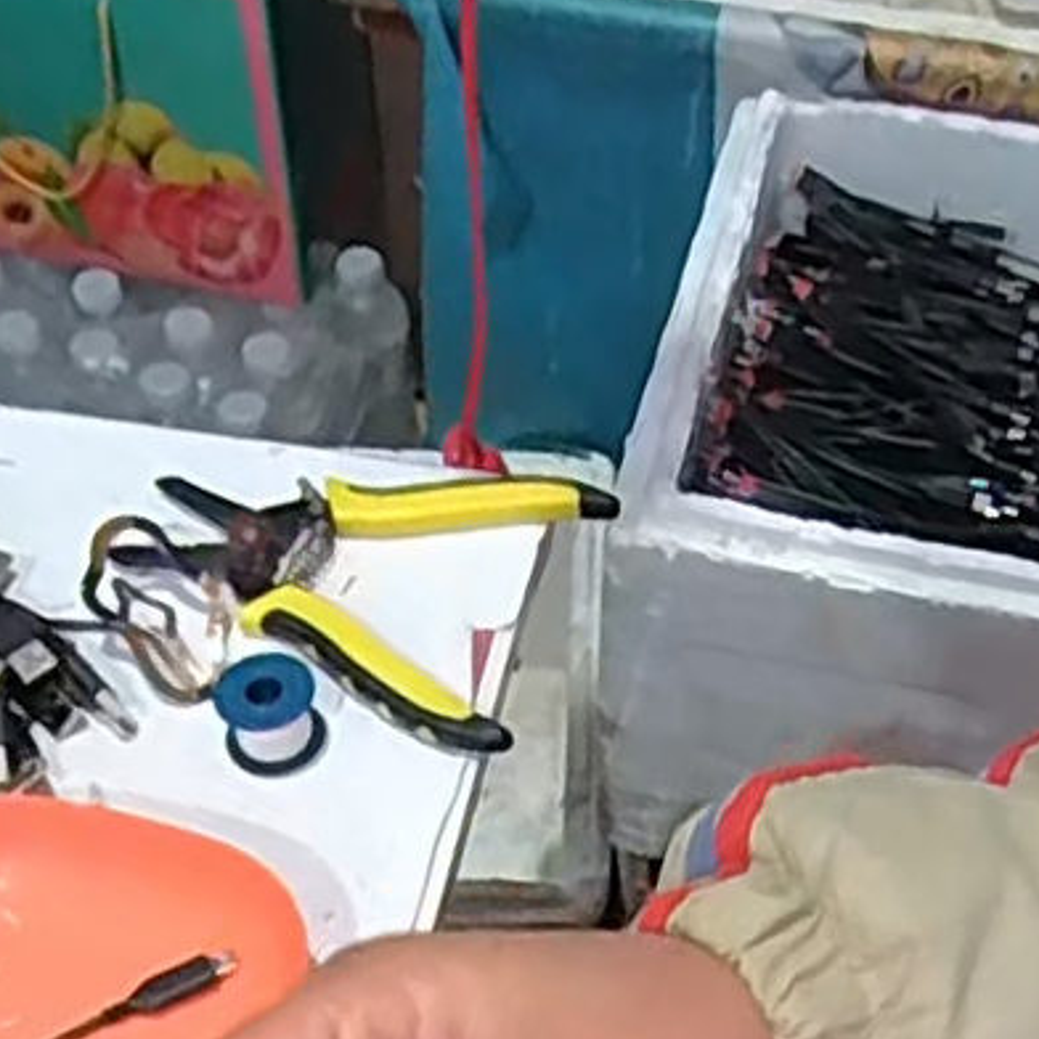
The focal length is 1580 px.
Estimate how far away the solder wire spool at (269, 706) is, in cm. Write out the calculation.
Edge pixels: (268, 650), (268, 778)
Real span across the view ~ 4.0 cm
Apparent span = 778 - 650 = 128 px
Distance from the camera = focal length * real span / apparent span = 1580 * 4.0 / 128 = 49.4 cm
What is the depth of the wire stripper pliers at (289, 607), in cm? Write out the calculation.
Edge pixels: (84, 568), (511, 740)
Real span across the view ~ 15.7 cm
Apparent span = sqrt((511 - 84)**2 + (740 - 568)**2) = 460 px
Distance from the camera = focal length * real span / apparent span = 1580 * 15.7 / 460 = 53.9 cm
